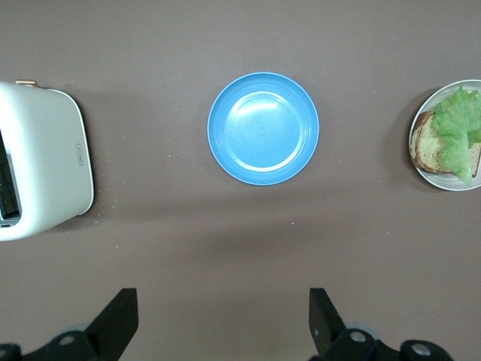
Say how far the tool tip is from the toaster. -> 38.1 cm
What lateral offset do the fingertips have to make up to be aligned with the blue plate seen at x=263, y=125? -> 4.7 cm right
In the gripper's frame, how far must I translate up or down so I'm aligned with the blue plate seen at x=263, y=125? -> 13.5 cm up
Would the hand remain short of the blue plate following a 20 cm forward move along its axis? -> yes
